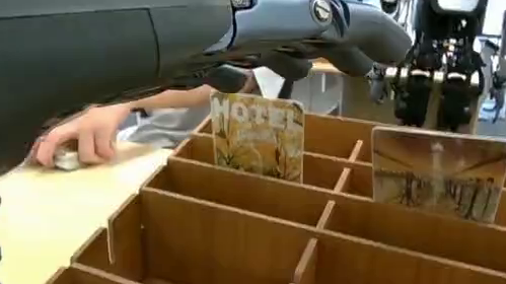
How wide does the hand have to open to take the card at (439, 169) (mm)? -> 52 mm
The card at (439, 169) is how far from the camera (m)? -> 0.181 m
